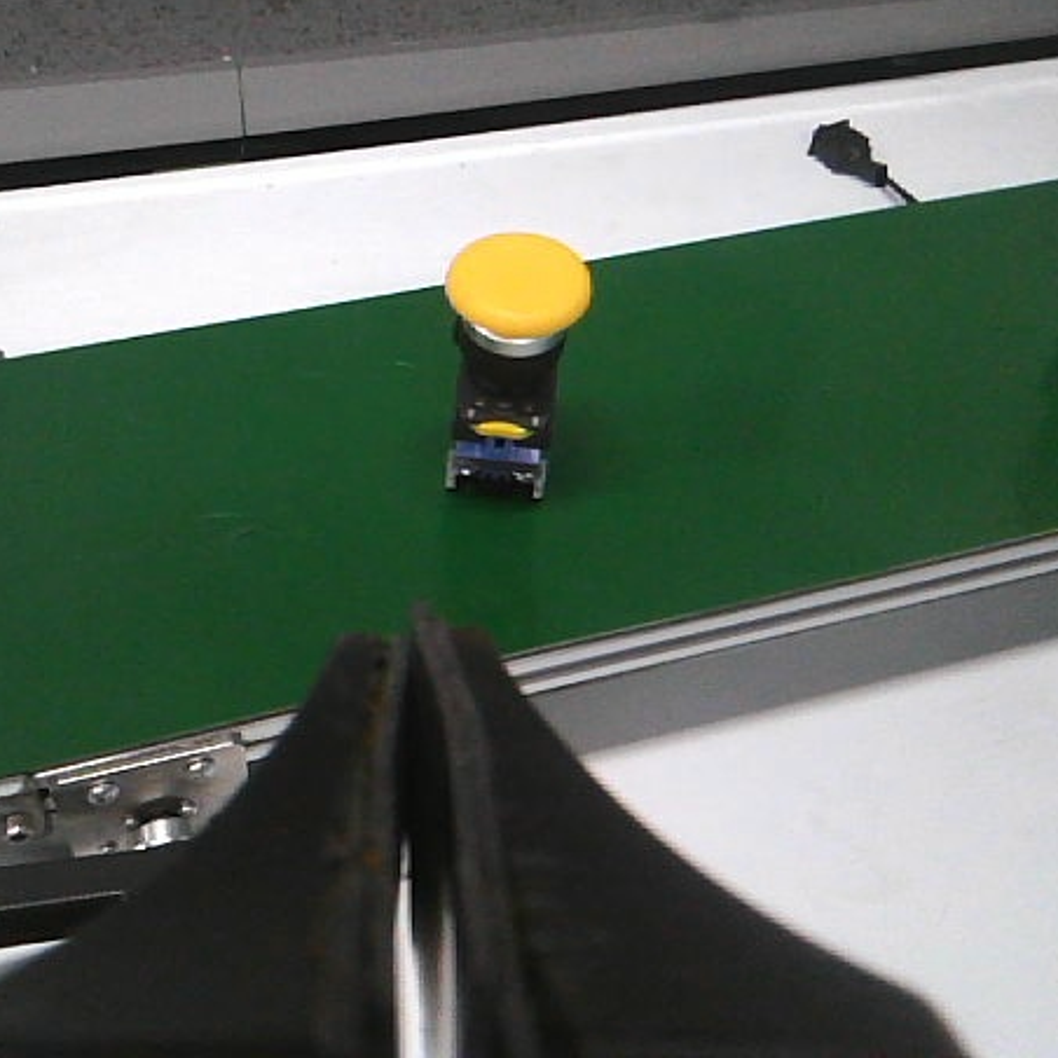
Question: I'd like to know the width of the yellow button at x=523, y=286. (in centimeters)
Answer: 4 cm

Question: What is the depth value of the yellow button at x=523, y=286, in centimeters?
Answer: 29 cm

